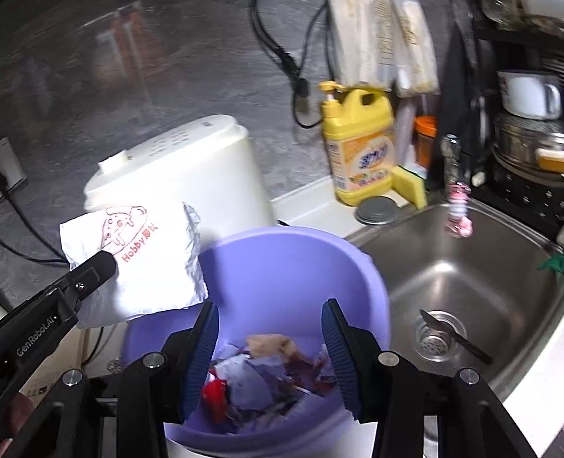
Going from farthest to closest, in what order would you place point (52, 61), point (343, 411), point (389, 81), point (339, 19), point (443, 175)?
point (443, 175)
point (389, 81)
point (339, 19)
point (52, 61)
point (343, 411)

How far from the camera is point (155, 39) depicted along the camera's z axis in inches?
13.70

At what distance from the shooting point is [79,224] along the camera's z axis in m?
0.16

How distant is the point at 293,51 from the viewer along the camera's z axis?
442 millimetres

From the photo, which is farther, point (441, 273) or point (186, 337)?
point (441, 273)

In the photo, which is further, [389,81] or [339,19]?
[389,81]

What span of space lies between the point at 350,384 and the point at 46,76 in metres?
0.54

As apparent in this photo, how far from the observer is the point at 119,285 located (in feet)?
0.53

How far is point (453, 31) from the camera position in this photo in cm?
39.9

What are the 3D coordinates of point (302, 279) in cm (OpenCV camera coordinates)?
(2.0, 4.9, 27.0)

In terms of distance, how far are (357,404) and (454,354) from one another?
0.49 meters

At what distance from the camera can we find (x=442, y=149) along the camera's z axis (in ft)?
1.49

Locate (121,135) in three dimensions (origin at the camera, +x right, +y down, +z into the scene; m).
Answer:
(-0.261, -0.155, 0.395)

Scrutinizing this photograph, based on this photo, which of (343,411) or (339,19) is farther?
(339,19)

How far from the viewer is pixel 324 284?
0.26m

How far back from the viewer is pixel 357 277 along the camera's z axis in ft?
0.66

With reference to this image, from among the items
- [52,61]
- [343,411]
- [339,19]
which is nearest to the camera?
[343,411]

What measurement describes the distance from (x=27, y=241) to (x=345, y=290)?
0.56 m

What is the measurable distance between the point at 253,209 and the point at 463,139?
1.527 feet

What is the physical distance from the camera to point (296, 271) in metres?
0.27

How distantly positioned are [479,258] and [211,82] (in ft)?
1.98

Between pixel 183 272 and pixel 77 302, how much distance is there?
8.4 centimetres

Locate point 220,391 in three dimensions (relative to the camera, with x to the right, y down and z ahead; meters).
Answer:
(-0.053, 0.144, 0.219)
